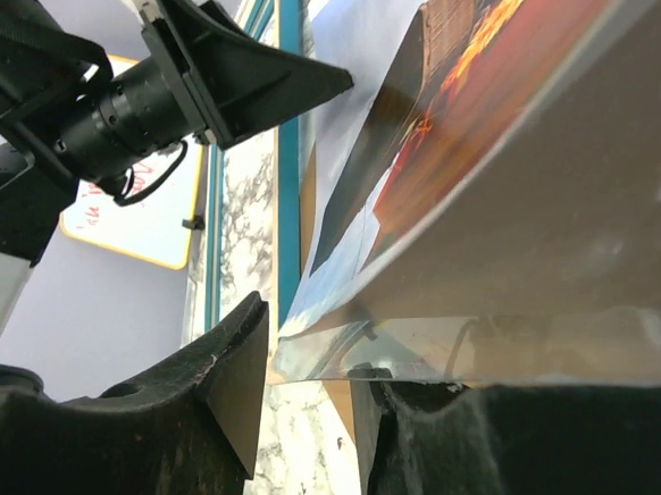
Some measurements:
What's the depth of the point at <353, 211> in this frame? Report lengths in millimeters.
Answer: 297
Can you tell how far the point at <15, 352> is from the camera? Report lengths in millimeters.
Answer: 803
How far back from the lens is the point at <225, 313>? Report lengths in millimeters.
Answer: 625
